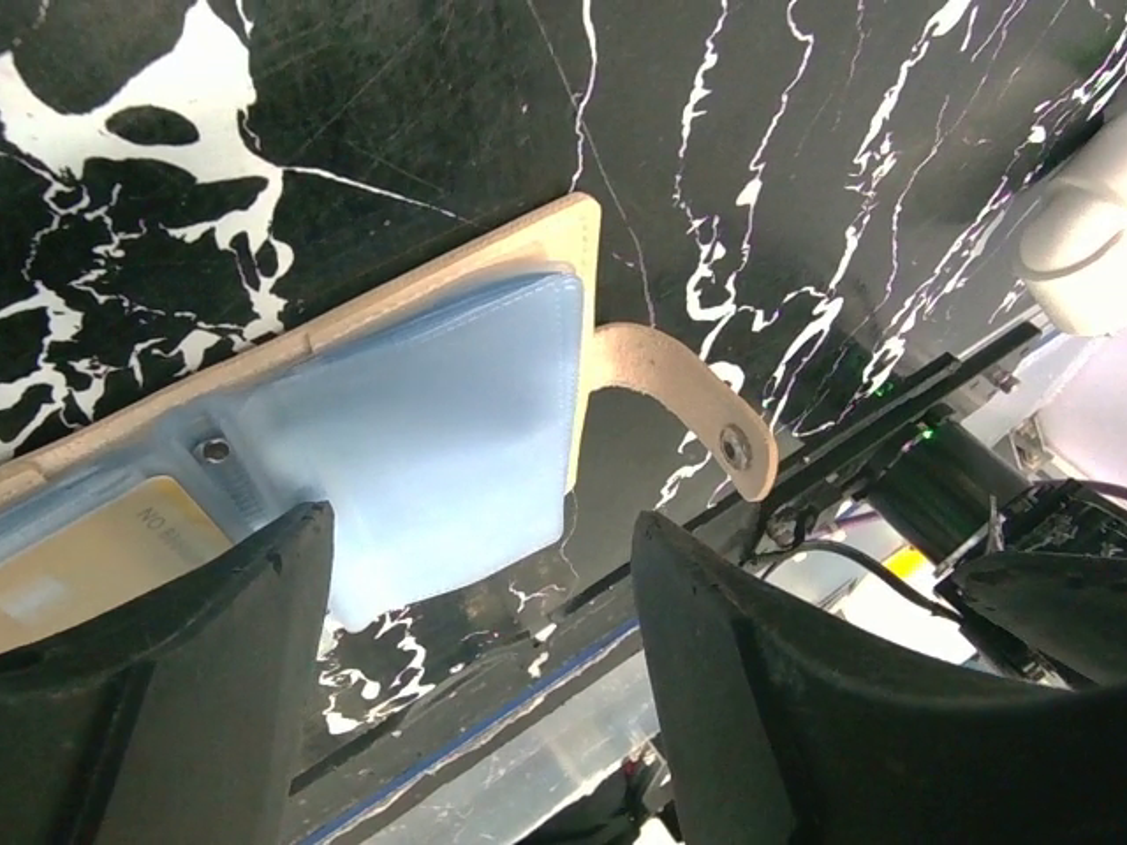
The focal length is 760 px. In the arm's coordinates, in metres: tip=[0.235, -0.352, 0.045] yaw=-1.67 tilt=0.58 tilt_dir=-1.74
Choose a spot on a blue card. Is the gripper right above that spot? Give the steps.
Blue card: at (442, 432)
Where the gripper would land: (442, 473)
Gap right in the picture: about 0.001 m
Gap up in the picture: about 0.012 m
Picture right, in the arm's axes = (cos(yaw), sin(yaw)) = (cos(-1.67), sin(-1.67)) = (-0.099, -0.995)
Picture up, in the arm's axes = (-sin(yaw), cos(yaw)) = (0.995, -0.099)
Move = gap right * picture right + gap up * picture up = 0.001 * (-0.099, -0.995) + 0.012 * (0.995, -0.099) = (0.012, -0.002) m
New position = tip + move = (0.235, -0.352) + (0.012, -0.002) = (0.247, -0.354) m
Length of the move = sqrt(0.012^2 + (-0.002)^2) = 0.012 m
Lined up (within 0.02 m)? 0.012 < 0.02, so yes
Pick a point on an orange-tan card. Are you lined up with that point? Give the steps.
Orange-tan card: at (55, 588)
Where the gripper would land: (442, 473)
Gap right in the picture: about -0.069 m
Gap up in the picture: about 0.017 m, after correcting for the viewing angle (in raw pixels, the point is below the landing spot)
Picture right, in the arm's axes = (cos(yaw), sin(yaw)) = (cos(-1.67), sin(-1.67)) = (-0.099, -0.995)
Picture up, in the arm's axes = (-sin(yaw), cos(yaw)) = (0.995, -0.099)
Move = gap right * picture right + gap up * picture up = -0.069 * (-0.099, -0.995) + 0.017 * (0.995, -0.099) = (0.024, 0.067) m
New position = tip + move = (0.235, -0.352) + (0.024, 0.067) = (0.259, -0.285) m
Length of the move = sqrt(0.024^2 + 0.067^2) = 0.071 m
Lined up (within 0.02 m)? 0.071 >= 0.02, so no
